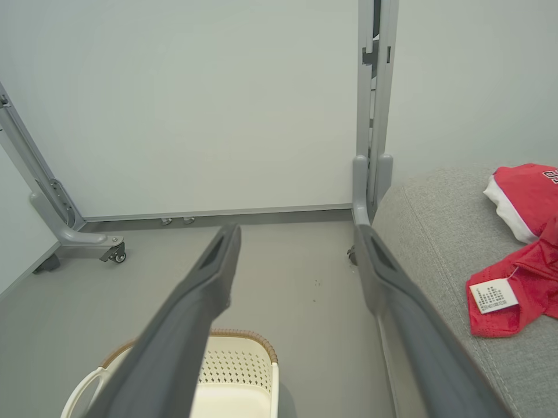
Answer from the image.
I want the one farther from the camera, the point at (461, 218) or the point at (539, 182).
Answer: point at (461, 218)
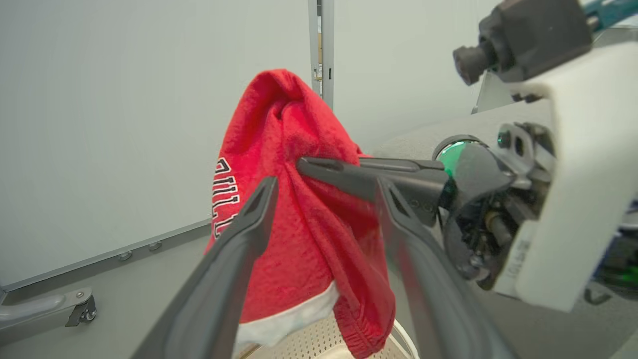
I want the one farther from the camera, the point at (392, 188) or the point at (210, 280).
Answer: point at (392, 188)
